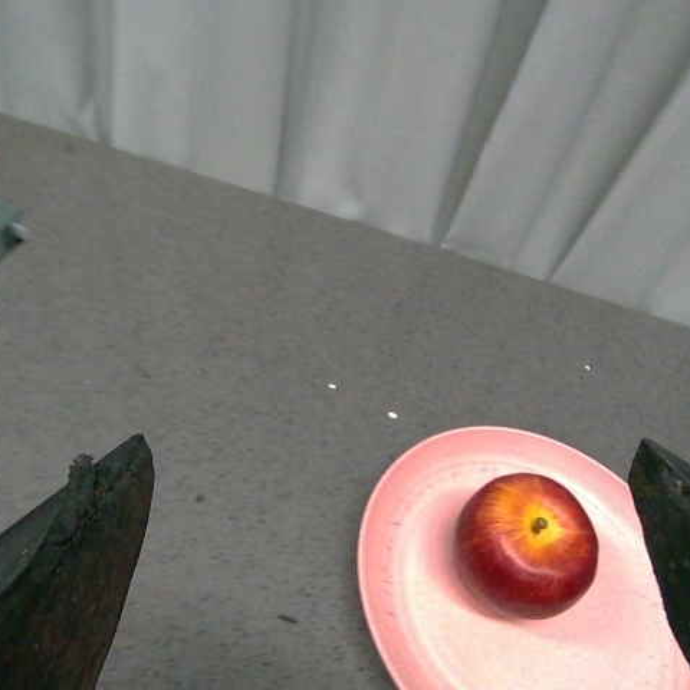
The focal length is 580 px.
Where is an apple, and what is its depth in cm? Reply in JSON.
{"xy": [525, 544], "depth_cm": 31.1}
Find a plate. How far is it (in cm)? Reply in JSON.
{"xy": [414, 605], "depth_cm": 34.4}
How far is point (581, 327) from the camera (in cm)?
60.0
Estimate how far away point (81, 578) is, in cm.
7.6
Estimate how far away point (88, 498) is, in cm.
8.0
